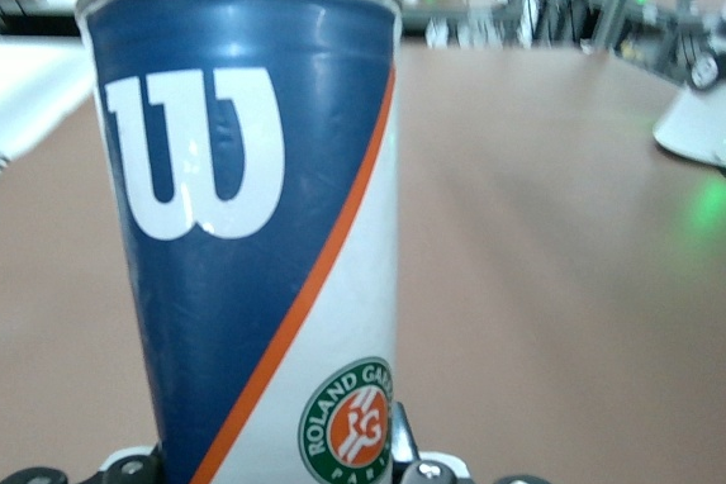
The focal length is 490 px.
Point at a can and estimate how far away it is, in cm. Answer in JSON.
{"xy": [246, 69], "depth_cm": 8.1}
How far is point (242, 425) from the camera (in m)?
0.096
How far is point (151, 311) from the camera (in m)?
0.097
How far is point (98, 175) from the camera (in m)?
0.646
